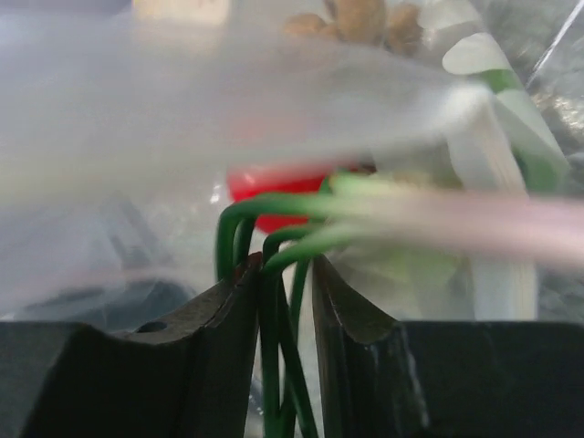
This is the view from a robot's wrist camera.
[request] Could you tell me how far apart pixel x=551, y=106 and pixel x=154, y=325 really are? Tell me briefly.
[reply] 212 mm or so.
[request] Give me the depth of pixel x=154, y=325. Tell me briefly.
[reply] I'd say 76 mm.
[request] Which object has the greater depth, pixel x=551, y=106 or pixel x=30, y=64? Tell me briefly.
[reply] Pixel x=30, y=64 is deeper.
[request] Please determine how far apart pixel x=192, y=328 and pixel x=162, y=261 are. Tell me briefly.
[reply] Looks like 450 mm.
